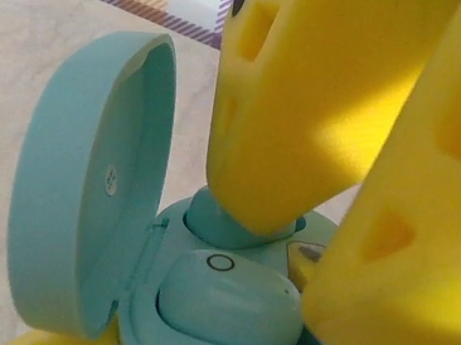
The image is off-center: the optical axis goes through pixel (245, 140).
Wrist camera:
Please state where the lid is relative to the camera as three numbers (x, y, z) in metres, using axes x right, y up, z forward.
-0.017, -0.001, 0.054

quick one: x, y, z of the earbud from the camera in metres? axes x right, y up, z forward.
-0.003, -0.021, 0.066

